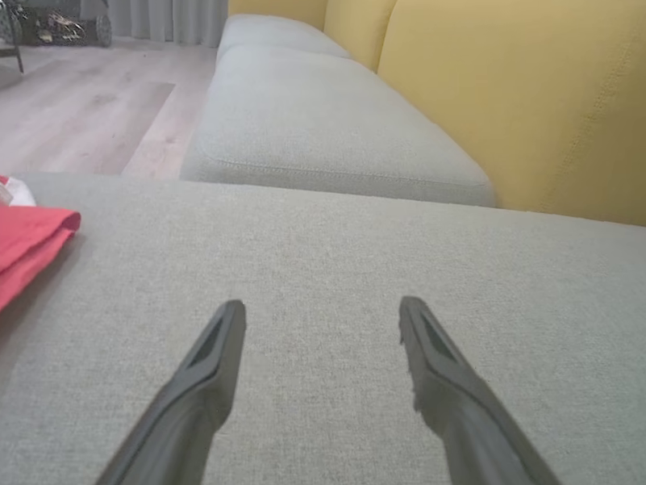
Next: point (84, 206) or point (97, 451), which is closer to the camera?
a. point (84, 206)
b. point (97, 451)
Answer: b. point (97, 451)
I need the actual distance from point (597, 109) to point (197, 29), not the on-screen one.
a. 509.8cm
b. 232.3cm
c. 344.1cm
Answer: c. 344.1cm
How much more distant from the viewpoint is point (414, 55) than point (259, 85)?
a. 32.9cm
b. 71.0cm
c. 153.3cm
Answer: a. 32.9cm
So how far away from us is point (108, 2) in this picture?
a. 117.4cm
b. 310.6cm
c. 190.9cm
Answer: b. 310.6cm
